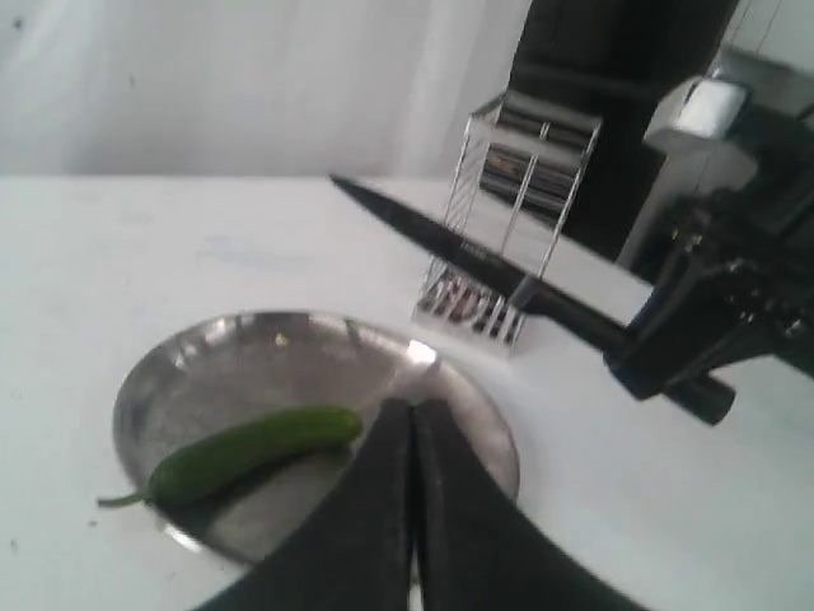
In the wrist camera image, pointing straight at the chilli requires the gripper to move down.
The lateral shift required before the jaws line up with the chilli is 9.1 cm left.
In the pointing direction, the distance still to close between the jaws and the chilli is 20.2 cm.
